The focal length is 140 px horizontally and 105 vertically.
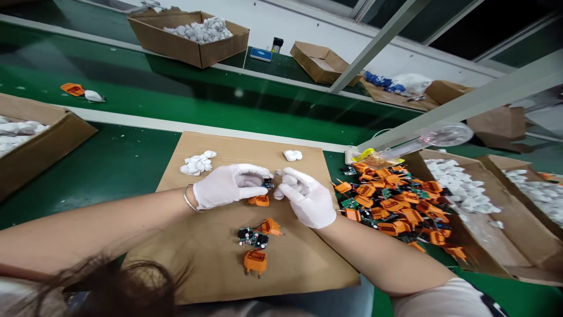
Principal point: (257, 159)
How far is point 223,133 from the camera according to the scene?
0.352 m

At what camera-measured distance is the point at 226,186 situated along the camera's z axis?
0.213 metres

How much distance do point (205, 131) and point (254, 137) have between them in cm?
12.5

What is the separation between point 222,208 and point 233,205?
0.076 feet

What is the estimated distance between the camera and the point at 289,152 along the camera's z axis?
352mm

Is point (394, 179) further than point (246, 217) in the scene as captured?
Yes

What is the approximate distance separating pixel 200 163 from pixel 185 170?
0.111 feet

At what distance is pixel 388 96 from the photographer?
2.607 feet

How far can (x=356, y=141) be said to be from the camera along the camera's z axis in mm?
485

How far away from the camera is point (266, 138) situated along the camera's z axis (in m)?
0.369

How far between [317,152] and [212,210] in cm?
32.9

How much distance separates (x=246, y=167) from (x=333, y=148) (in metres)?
0.326

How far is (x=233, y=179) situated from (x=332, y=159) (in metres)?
0.320

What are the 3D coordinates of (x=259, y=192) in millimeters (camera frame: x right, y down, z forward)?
(4, 72, 230)

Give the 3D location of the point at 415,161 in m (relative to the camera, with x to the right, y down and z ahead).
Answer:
(0.497, 0.008, 0.439)

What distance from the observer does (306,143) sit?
40.0 cm

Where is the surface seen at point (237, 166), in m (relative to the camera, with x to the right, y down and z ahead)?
(-0.032, 0.015, 0.223)

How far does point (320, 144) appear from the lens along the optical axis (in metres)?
0.421

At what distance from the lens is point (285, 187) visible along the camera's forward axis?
0.243 metres
